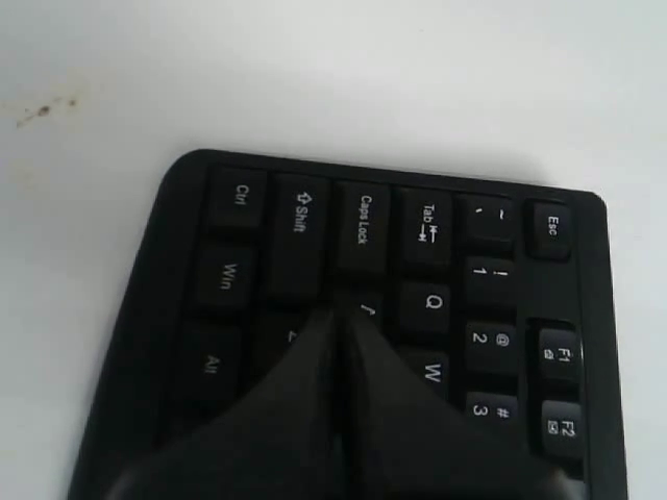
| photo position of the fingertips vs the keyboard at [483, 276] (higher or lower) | Lower |
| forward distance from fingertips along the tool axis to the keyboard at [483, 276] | 3.4 cm |
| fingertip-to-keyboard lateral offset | Right by 4.2 cm |
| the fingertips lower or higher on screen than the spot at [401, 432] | Higher |
